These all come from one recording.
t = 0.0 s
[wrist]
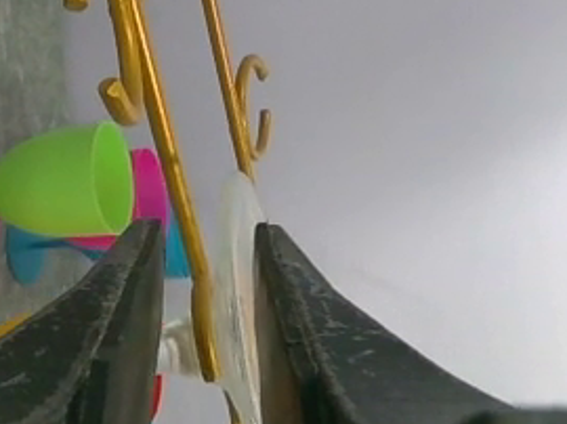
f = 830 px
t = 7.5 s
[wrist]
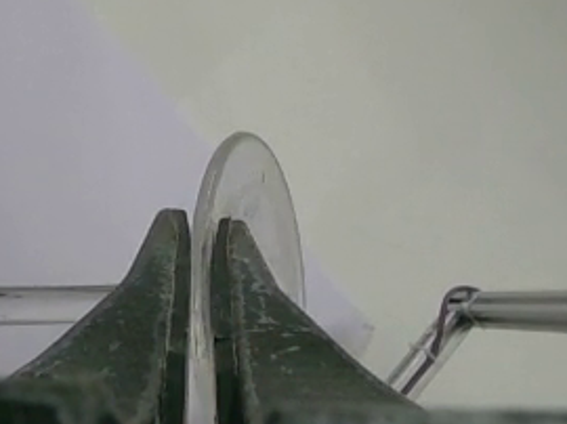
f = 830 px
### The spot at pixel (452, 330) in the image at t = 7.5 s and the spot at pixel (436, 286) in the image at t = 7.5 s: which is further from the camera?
the spot at pixel (436, 286) in the image at t = 7.5 s

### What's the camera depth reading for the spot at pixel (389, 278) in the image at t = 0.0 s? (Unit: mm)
~915 millimeters

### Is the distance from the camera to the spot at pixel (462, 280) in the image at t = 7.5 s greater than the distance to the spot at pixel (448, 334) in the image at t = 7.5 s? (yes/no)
yes

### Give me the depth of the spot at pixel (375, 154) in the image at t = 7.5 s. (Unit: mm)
~1095 millimeters

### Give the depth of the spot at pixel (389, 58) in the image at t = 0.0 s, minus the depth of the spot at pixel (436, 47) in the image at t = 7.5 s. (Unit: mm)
-231 millimeters

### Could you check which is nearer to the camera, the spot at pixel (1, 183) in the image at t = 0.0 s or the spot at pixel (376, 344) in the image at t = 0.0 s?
the spot at pixel (376, 344) in the image at t = 0.0 s

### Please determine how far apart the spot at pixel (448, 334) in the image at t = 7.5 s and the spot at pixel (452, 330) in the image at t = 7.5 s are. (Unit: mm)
~7 millimeters

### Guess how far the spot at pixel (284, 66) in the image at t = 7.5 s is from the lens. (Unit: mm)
~1053 millimeters

